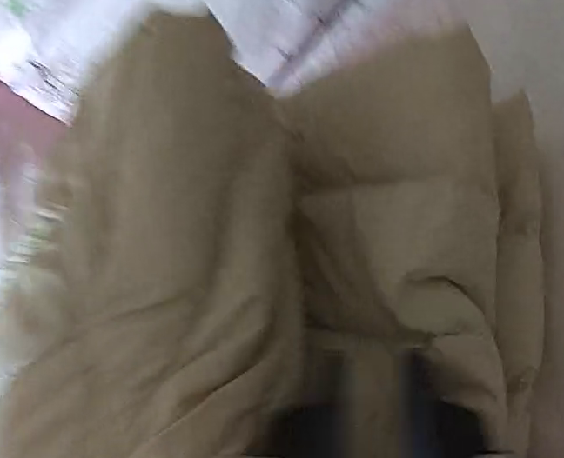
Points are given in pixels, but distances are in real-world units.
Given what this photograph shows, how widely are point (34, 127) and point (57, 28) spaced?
16.8cm

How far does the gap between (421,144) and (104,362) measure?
0.090 meters

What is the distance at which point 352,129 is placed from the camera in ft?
0.429

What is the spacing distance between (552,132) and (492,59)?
0.218 feet

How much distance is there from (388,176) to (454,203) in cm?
1.7

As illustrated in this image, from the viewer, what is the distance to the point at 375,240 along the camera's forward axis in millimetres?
122

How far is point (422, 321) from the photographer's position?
0.116 m

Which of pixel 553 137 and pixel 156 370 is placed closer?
pixel 156 370

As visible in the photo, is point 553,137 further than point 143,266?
Yes

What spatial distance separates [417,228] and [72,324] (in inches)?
3.21

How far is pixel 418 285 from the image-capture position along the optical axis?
11.8 centimetres

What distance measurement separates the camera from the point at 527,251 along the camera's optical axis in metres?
0.149

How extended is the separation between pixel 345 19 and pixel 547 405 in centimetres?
34.0

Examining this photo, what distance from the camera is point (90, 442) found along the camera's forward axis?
0.346 feet

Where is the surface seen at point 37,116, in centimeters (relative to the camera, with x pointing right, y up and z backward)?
(-27.3, 12.2, -54.1)

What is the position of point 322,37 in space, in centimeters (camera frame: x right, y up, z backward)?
(3.0, 15.6, -41.8)

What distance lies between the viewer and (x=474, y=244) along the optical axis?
0.387ft

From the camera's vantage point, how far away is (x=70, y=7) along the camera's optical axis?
38.6 centimetres

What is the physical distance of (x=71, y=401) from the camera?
109mm

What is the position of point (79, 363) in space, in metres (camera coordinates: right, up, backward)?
(-0.046, -0.029, -0.111)
